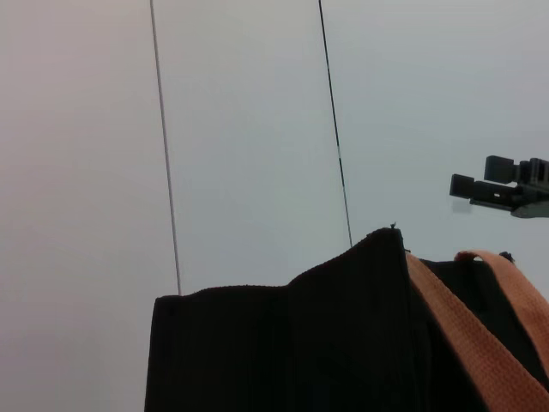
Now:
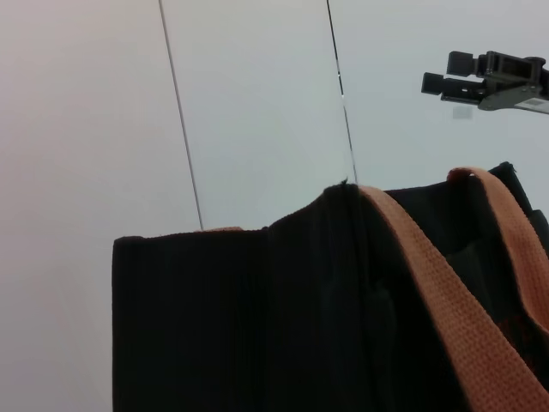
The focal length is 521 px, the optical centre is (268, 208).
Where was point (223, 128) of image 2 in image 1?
[214, 207]
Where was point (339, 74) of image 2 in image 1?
[340, 162]
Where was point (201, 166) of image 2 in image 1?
[186, 244]
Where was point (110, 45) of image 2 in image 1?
[104, 121]
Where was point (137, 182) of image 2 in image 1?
[116, 256]
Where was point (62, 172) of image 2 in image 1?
[36, 242]
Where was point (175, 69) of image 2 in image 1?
[169, 148]
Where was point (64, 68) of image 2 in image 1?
[54, 140]
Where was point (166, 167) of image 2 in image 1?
[149, 243]
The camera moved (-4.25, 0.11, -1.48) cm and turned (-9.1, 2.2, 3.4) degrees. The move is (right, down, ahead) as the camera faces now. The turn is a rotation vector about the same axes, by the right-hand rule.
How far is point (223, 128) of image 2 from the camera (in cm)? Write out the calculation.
Same point in image 1: (214, 207)
Lens distortion: small
Corrected for the turn = (214, 207) rotated by (9.1, -2.2, -3.4) degrees = (190, 127)
Shift in x = 190 - 223 = -33 px
Pixels from centre = 190 - 268 = -78 px
Depth = (focal length * move right - pixels from centre * move ahead) / shift = (521 * (-4.25) - (-78) * (-1.48)) / (-33) = (-2214.25 - 115.44) / (-33) = -2329.69 / (-33) = 70.6 cm
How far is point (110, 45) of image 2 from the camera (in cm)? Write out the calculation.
Same point in image 1: (104, 121)
Lens distortion: small
Corrected for the turn = (104, 121) rotated by (9.1, -2.2, -3.4) degrees = (67, 42)
Shift in x = 67 - 110 = -43 px
Pixels from centre = 67 - 268 = -201 px
Depth = (focal length * move right - pixels from centre * move ahead) / shift = (521 * (-4.25) - (-201) * (-1.48)) / (-43) = (-2214.25 - 297.48) / (-43) = -2511.73 / (-43) = 58.4 cm
